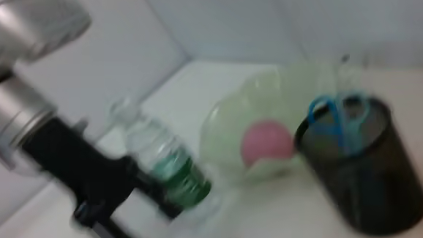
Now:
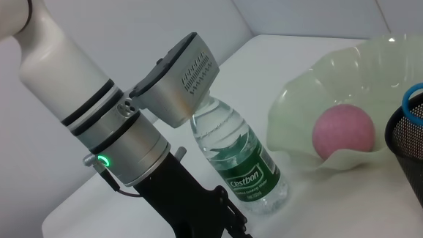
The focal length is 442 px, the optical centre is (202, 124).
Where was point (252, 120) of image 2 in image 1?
[187, 137]
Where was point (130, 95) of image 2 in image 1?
moved
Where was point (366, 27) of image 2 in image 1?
[286, 52]
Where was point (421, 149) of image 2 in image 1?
[325, 153]
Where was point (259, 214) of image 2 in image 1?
[193, 222]
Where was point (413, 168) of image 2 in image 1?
[316, 167]
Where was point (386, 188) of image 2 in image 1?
[302, 191]
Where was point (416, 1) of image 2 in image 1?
[326, 29]
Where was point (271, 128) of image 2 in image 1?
[203, 142]
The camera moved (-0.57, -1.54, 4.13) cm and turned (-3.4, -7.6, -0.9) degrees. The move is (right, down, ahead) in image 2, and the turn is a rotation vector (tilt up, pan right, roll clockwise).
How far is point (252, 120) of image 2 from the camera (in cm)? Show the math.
In image 1: (187, 137)
Lens distortion: small
Corrected for the turn = (187, 137) rotated by (3.4, 7.6, 0.9) degrees = (246, 111)
Disparity in y = 111 − 120 = -9 px, too small to triangulate
Depth ≈ 69.5 cm
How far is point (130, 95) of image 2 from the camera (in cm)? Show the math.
In image 1: it moved, so can't triangulate
Depth ≈ 38.6 cm
